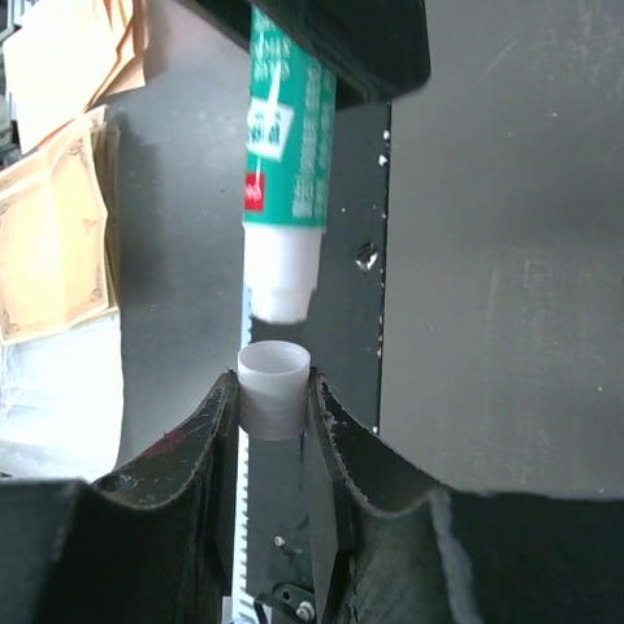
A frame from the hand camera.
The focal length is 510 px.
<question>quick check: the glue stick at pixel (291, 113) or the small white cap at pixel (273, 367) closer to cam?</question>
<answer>glue stick</answer>
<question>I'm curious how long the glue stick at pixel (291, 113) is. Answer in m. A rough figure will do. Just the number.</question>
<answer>0.06</answer>
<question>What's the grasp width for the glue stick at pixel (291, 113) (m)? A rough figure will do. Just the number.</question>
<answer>0.02</answer>
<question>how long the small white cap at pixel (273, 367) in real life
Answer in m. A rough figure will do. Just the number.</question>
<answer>0.03</answer>
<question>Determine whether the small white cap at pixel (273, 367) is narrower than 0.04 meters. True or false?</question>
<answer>True</answer>
